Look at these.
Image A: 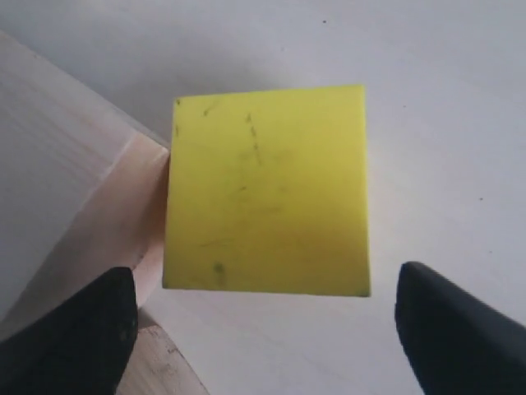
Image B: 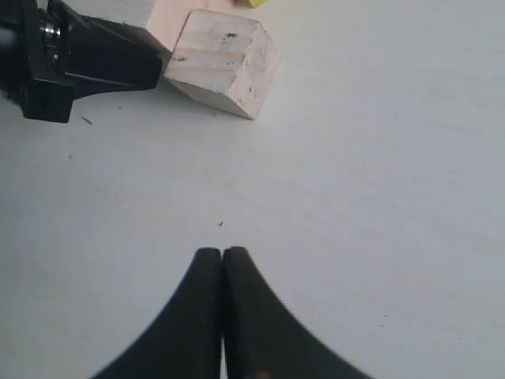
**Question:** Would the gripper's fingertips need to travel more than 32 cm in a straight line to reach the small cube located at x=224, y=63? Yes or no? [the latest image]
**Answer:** no

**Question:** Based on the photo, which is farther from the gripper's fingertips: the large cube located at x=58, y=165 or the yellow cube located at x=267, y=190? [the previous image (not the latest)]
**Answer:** the large cube

